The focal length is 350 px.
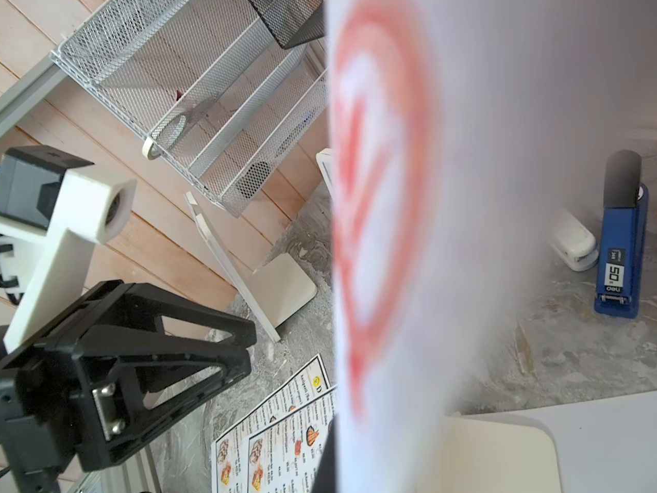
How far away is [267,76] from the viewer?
0.616 m

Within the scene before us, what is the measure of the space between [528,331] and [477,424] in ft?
0.340

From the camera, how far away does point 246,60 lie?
566mm

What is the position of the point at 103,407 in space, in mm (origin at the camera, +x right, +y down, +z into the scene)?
(-107, 72, 177)

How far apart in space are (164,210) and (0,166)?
51.4cm

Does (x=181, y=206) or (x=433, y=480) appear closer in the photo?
(x=433, y=480)

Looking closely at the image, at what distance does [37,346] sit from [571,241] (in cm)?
42.2

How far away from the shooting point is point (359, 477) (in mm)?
71

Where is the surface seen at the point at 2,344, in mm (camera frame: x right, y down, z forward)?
(-165, 46, 191)

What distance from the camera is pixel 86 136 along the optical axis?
56.9 centimetres

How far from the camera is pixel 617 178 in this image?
31.9 centimetres

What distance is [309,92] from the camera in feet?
2.119

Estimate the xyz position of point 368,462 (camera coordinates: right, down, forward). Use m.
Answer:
(0.009, 0.042, 0.074)

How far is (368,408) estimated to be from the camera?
31.5 centimetres

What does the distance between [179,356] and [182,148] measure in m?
0.475

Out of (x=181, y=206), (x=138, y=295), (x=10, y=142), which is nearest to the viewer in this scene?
(x=138, y=295)

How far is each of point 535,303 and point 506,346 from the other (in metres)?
0.055

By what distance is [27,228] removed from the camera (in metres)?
0.172

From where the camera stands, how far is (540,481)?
28.4 centimetres

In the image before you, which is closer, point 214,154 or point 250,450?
point 250,450

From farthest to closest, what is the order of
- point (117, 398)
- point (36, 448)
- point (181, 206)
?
point (181, 206), point (117, 398), point (36, 448)

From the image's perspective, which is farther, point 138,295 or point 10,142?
point 10,142
